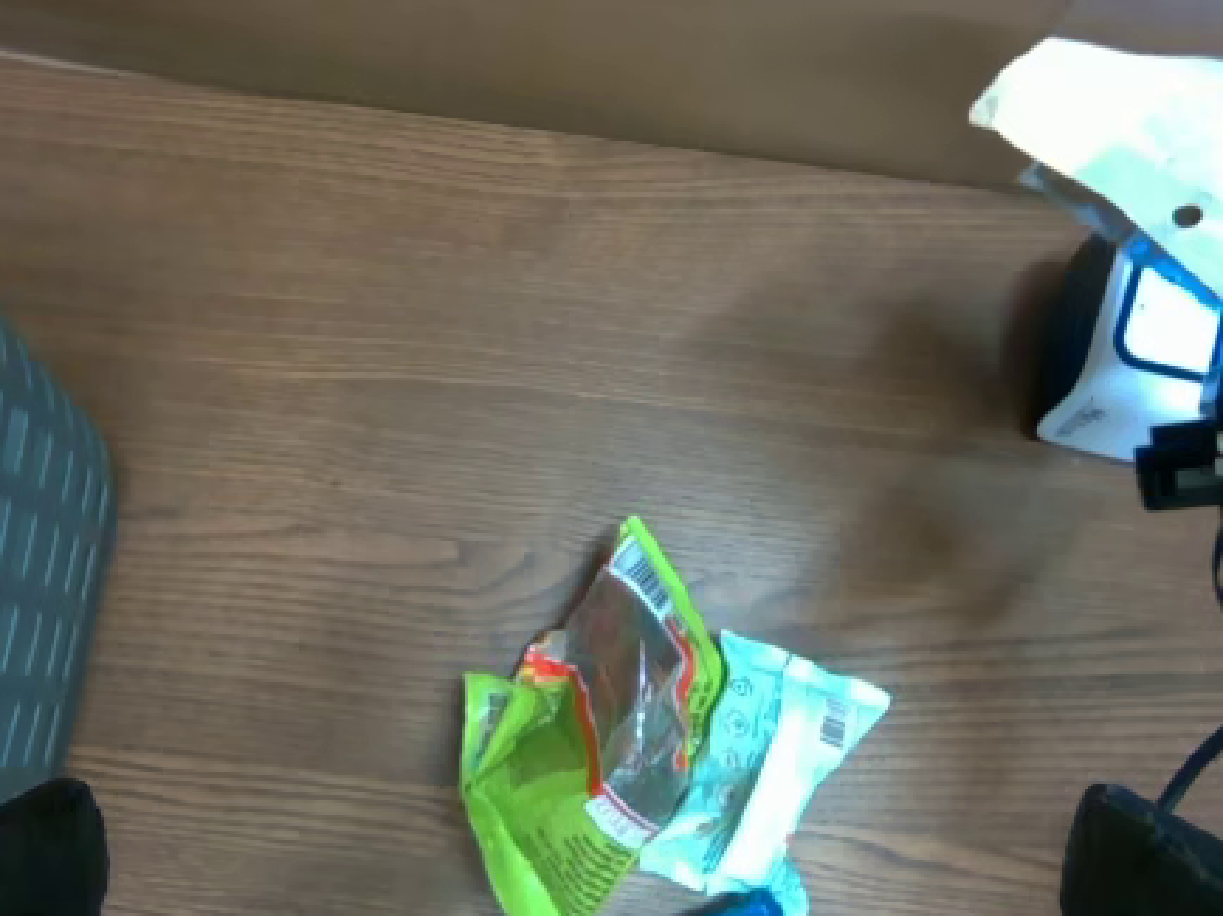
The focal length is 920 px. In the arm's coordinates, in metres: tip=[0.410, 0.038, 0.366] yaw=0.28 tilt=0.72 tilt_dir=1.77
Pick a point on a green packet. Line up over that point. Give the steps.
Green packet: at (584, 731)
Where the gripper would land: (514, 774)
Gap right in the picture ≈ 0.031 m
Gap up in the picture ≈ 0.019 m
Picture right, in the arm's axes = (cos(yaw), sin(yaw)) = (cos(0.28), sin(0.28)) = (0.961, 0.276)
Picture up, in the arm's axes = (-sin(yaw), cos(yaw)) = (-0.276, 0.961)
Move = gap right × picture right + gap up × picture up = 0.031 × (0.961, 0.276) + 0.019 × (-0.276, 0.961) = (0.025, 0.027) m
Goal = tip + move = (0.410, 0.038) + (0.025, 0.027) = (0.435, 0.065) m
Length of the move = √(0.025² + 0.027²) = 0.037 m
Already lined up (within 0.02 m)? 0.037 ≥ 0.02, so no
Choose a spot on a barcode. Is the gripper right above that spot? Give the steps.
Barcode: at (629, 565)
Where the gripper would land: (514, 774)
Gap right in the picture ≈ 0.052 m
Gap up in the picture ≈ 0.096 m
Picture right, in the arm's axes = (cos(yaw), sin(yaw)) = (cos(0.28), sin(0.28)) = (0.961, 0.276)
Picture up, in the arm's axes = (-sin(yaw), cos(yaw)) = (-0.276, 0.961)
Move = gap right × picture right + gap up × picture up = 0.052 × (0.961, 0.276) + 0.096 × (-0.276, 0.961) = (0.023, 0.107) m
Goal = tip + move = (0.410, 0.038) + (0.023, 0.107) = (0.433, 0.145) m
Length of the move = √(0.023² + 0.107²) = 0.109 m
Lined up (within 0.02 m)? 0.109 ≥ 0.02, so no
